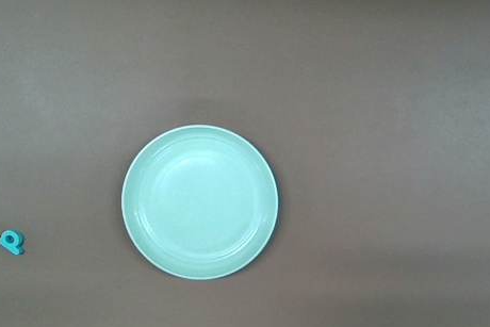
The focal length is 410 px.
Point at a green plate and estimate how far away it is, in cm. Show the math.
Location: (199, 201)
Opposite edges: (121, 202), (278, 202)
Span in the image = 278 - 121 = 157 px
Real span: about 20.1 cm
Distance from the camera = focal length * real span / span in the image = 410 * 20.1 / 157 = 52.5 cm
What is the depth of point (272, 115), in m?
0.543
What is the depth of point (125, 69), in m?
0.531
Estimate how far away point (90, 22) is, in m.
0.523
